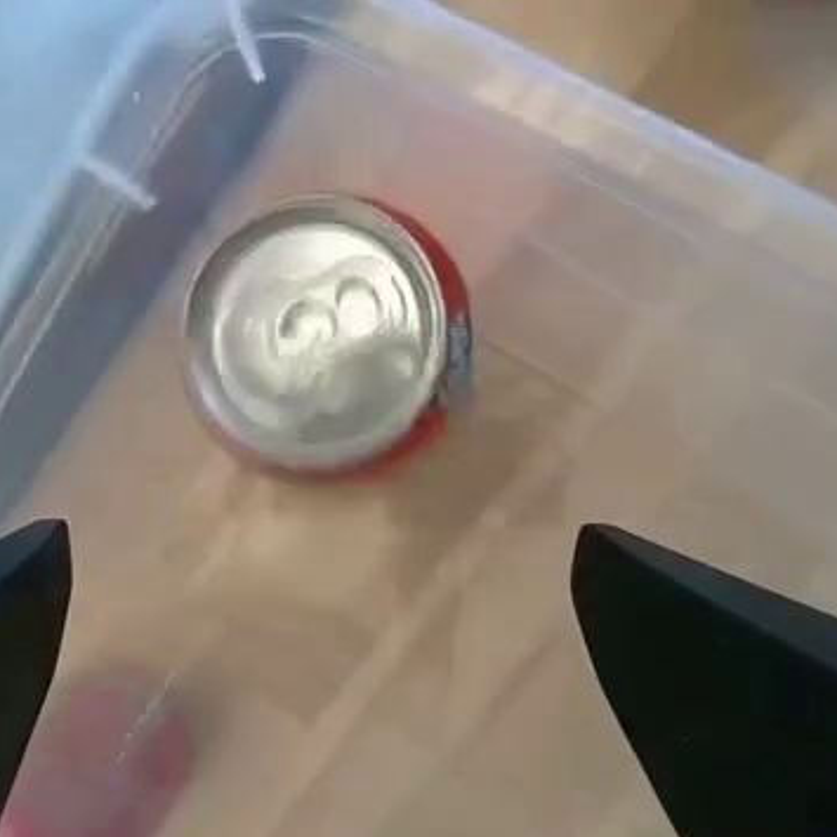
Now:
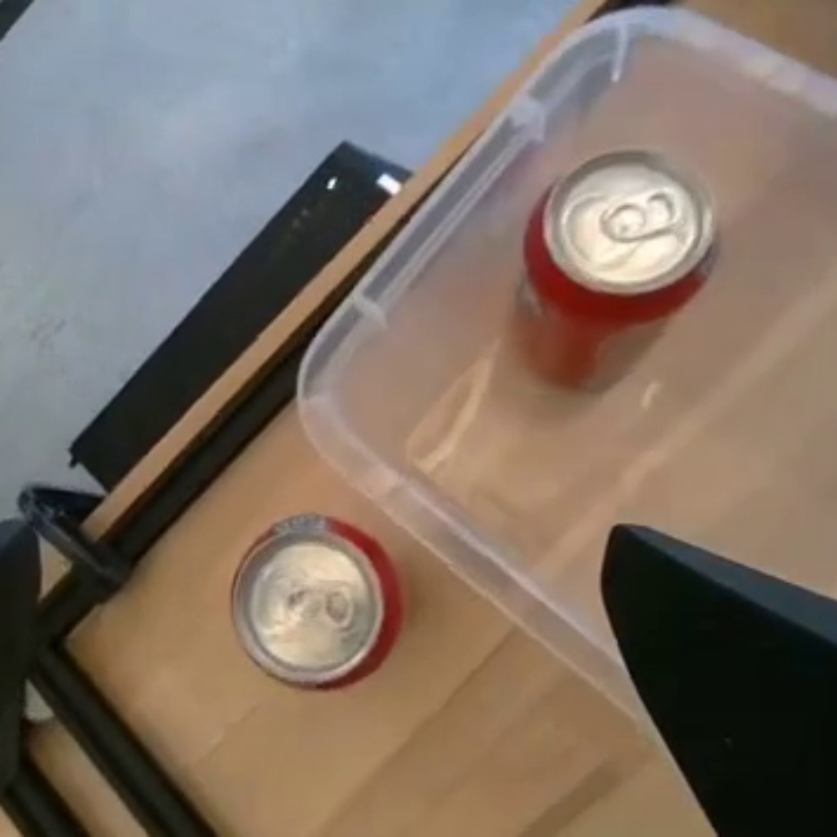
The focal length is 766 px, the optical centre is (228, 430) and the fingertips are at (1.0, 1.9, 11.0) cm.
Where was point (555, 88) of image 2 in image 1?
[149, 129]
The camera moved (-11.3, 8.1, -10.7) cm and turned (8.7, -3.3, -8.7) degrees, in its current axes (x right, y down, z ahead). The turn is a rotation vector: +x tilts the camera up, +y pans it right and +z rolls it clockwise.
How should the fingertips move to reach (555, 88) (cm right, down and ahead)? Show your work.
Same point in image 1: (149, 129)
Lens distortion: small
With the camera's turn undone = (149, 129) rotated by (-8.7, 3.3, 8.7) degrees = (231, 252)
Shift in x = 231 - 555 = -324 px
Pixels from centre = 231 - 228 = 3 px
Depth = (focal length * move right - pixels from centre * move ahead) / shift = (766 * (-11.3) - 3 * (-10.7)) / (-324) = (-8655.8 - (-32.1)) / (-324) = -8623.7 / (-324) = 26.6 cm
Right of the camera ≈ 11.5 cm
Down from the camera ≈ -12.0 cm
Offset = (right, down, depth) - fingertips = (11.5, -12.0, 26.6) - (1.0, 1.9, 11.0) = (10.5, -13.9, 15.6) cm
Between the fingers? no
